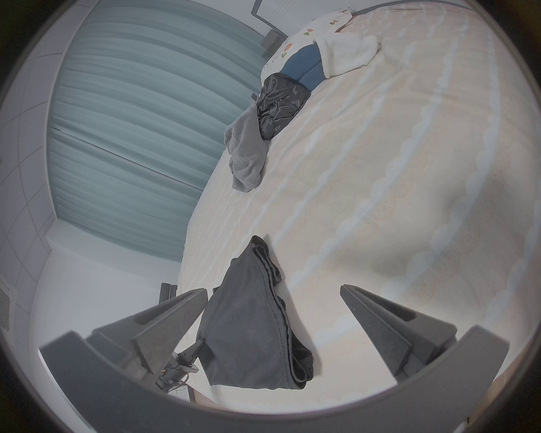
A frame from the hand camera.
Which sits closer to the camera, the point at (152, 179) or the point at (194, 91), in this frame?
The point at (194, 91).
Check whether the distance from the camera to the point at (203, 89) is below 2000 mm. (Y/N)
Y.
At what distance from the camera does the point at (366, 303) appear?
60 mm.
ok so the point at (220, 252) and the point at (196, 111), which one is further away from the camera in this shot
The point at (196, 111).
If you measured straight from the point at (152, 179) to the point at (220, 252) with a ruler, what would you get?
1612 mm.
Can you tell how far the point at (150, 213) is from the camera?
1618 mm.
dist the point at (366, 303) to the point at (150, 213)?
2269 mm.
